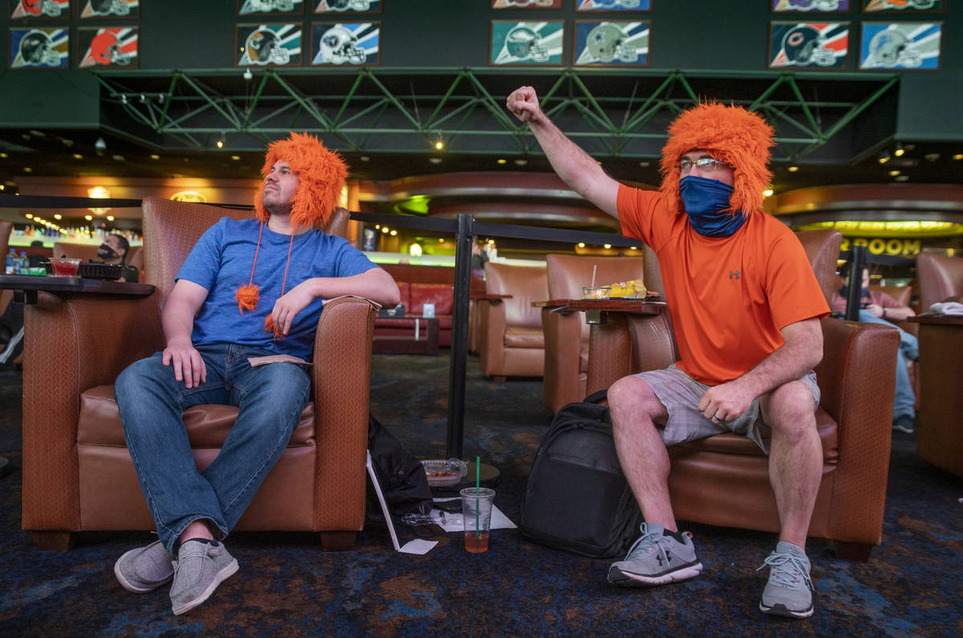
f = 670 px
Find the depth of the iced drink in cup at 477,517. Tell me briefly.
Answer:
About 188 centimetres from the camera.
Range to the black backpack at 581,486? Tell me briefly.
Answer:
Roughly 193 centimetres from the viewpoint.
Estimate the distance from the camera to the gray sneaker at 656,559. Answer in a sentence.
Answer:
The depth is 172 centimetres.
